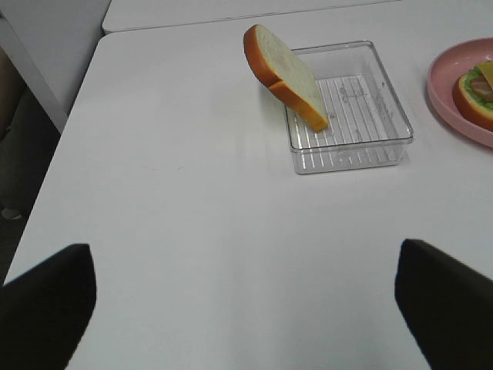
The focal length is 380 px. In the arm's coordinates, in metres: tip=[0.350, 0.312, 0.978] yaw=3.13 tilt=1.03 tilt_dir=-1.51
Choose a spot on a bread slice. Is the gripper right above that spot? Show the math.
Bread slice: pixel (276, 65)
Where the gripper would land: below the image
Offset right in the image ≈ 0.022 m
Offset up in the image ≈ 0.308 m
Image right, in the arm's axes = (cos(yaw), sin(yaw)) = (cos(3.13), sin(3.13)) = (-1.000, 0.012)
Image up, in the arm's axes = (-sin(yaw), cos(yaw)) = (-0.012, -1.000)
Move = offset right * image right + offset up * image up = 0.022 * (-1.000, 0.012) + 0.308 * (-0.012, -1.000) = (-0.026, -0.308) m
Goal = tip + move = (0.350, 0.312) + (-0.026, -0.308) = (0.324, 0.004) m
Length of the move = sqrt((-0.026)^2 + (-0.308)^2) = 0.309 m
Lined up (within 0.02 m)? 0.309 >= 0.02, so no
